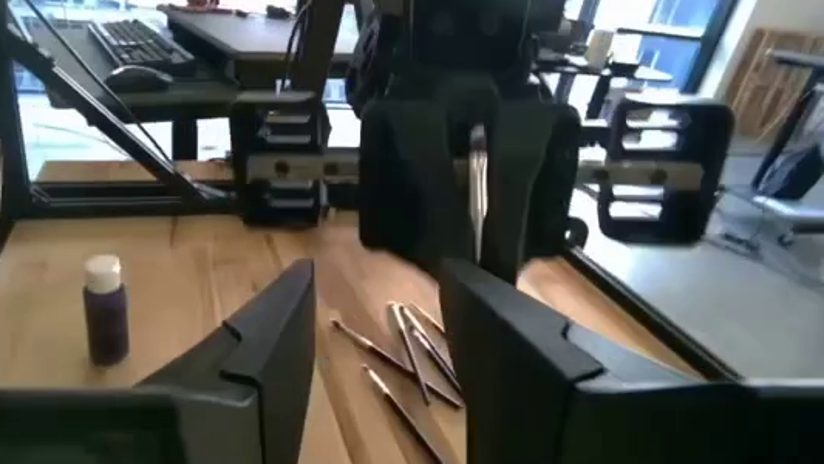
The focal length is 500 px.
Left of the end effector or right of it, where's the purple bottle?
Left.

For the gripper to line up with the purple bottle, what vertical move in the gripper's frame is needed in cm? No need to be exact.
17 cm down.

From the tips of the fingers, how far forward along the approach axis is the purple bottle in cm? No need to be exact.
26 cm.

